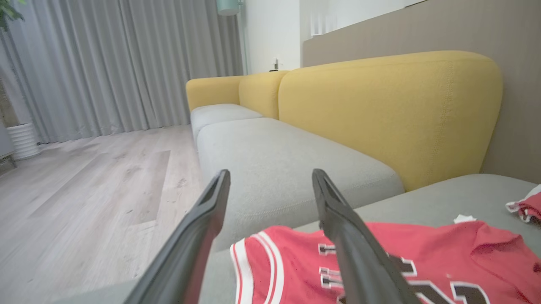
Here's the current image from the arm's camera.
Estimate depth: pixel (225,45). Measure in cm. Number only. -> 314.0
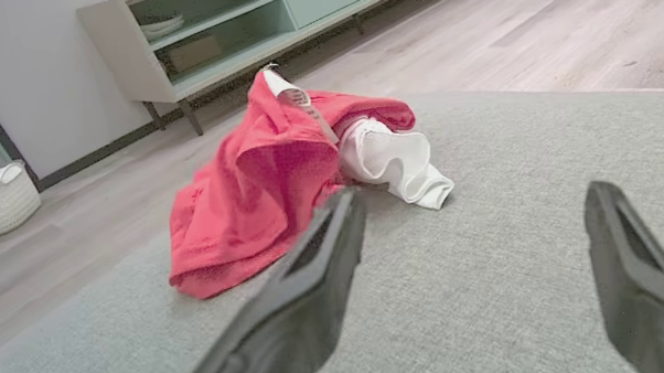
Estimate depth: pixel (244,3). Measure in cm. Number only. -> 219.3
